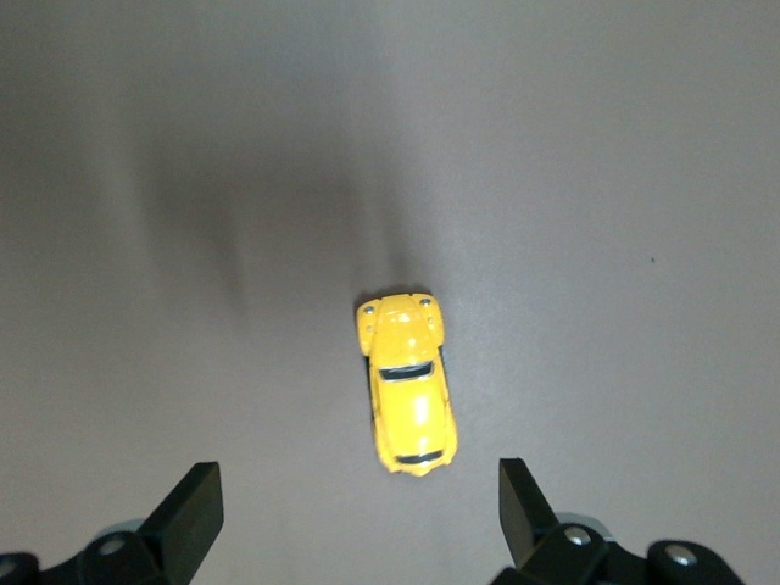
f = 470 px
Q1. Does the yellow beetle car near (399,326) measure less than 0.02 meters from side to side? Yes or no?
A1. no

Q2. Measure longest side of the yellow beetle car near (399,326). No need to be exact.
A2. roughly 0.09 meters

